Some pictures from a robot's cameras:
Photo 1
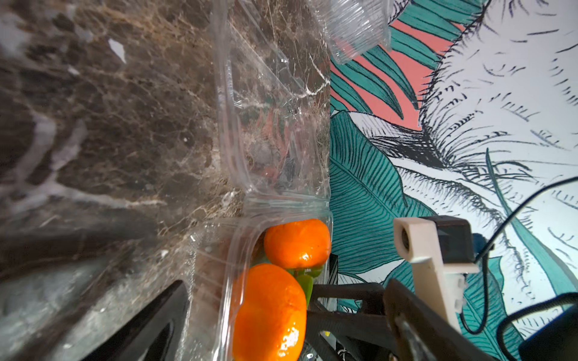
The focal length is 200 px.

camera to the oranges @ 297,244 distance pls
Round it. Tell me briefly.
I'd estimate 7 inches.
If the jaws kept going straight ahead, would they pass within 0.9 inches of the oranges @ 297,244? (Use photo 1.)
no
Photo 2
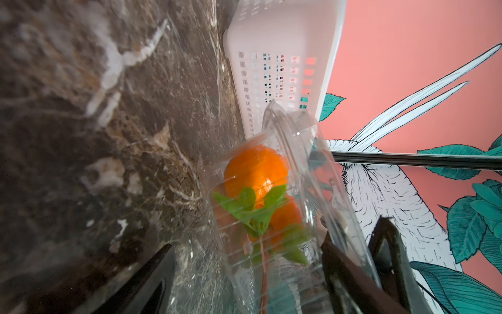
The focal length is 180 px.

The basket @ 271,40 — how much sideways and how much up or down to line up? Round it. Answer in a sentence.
Move 1 inch right and 4 inches up to align with the basket @ 271,40.
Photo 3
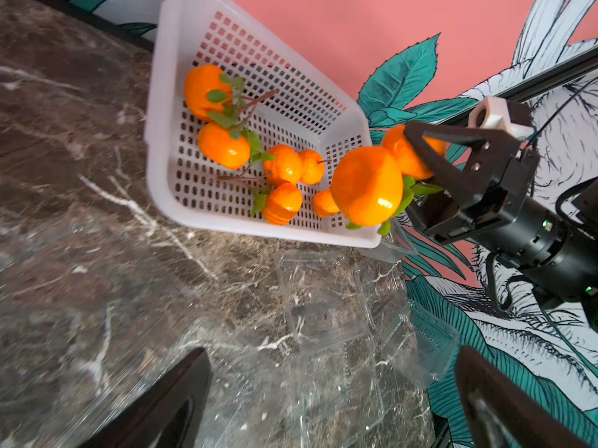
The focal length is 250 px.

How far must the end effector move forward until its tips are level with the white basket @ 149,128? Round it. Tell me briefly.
Still 6 inches.
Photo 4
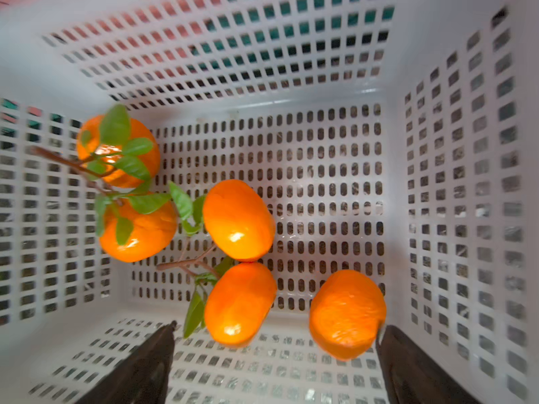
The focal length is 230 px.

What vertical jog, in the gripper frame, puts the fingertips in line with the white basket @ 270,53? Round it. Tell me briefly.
Moving 4 inches up aligns it.
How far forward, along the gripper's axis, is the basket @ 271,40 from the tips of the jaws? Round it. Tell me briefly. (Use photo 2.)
Around 5 inches to go.
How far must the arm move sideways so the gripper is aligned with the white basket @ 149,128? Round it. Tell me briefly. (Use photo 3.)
Close to 6 inches left.
